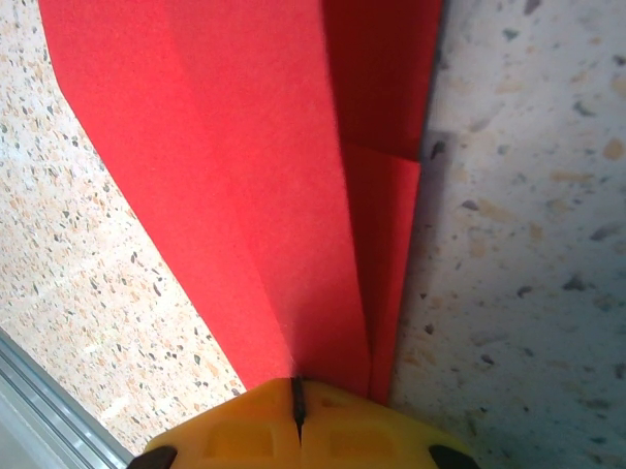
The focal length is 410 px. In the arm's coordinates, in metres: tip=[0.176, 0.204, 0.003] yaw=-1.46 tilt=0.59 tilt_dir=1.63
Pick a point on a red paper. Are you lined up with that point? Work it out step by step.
Red paper: pixel (254, 155)
Going straight down, the gripper lands at: (305, 399)
Offset right in the picture ≈ -0.007 m
Offset up in the picture ≈ 0.056 m
Picture right, in the arm's axes = (cos(yaw), sin(yaw)) = (cos(-1.46), sin(-1.46)) = (0.111, -0.994)
Picture up, in the arm's axes = (-sin(yaw), cos(yaw)) = (0.994, 0.111)
Move = offset right * picture right + offset up * picture up = -0.007 * (0.111, -0.994) + 0.056 * (0.994, 0.111) = (0.055, 0.013) m
Goal = tip + move = (0.176, 0.204) + (0.055, 0.013) = (0.231, 0.217) m
Length of the move = sqrt(0.055^2 + 0.013^2) = 0.057 m
Lined up (within 0.02 m)? 0.057 >= 0.02, so no
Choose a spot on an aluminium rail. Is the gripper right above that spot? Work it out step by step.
Aluminium rail: pixel (33, 388)
Going straight down, the gripper lands at: (305, 399)
Offset right in the picture ≈ -0.208 m
Offset up in the picture ≈ -0.110 m (measured parallel to the ground, though from here the point appears above the landing spot)
Picture right, in the arm's axes = (cos(yaw), sin(yaw)) = (cos(-1.46), sin(-1.46)) = (0.111, -0.994)
Picture up, in the arm's axes = (-sin(yaw), cos(yaw)) = (0.994, 0.111)
Move = offset right * picture right + offset up * picture up = -0.208 * (0.111, -0.994) + (-0.110) * (0.994, 0.111) = (-0.132, 0.195) m
Goal = tip + move = (0.176, 0.204) + (-0.132, 0.195) = (0.044, 0.399) m
Length of the move = sqrt((-0.132)^2 + 0.195^2) = 0.235 m
Lined up (within 0.02 m)? 0.235 >= 0.02, so no
